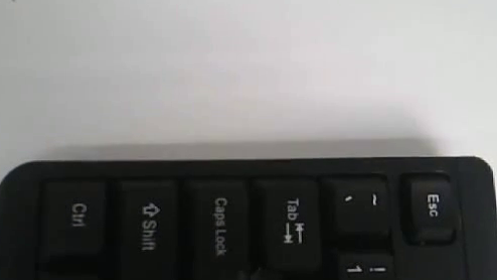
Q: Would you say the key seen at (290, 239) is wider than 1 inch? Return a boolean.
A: False
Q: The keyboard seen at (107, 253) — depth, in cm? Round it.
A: Somewhere near 13 centimetres.
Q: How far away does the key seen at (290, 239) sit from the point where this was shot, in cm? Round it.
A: It's about 13 centimetres away.
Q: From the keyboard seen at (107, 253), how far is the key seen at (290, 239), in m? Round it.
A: Best guess: 0.05 metres.
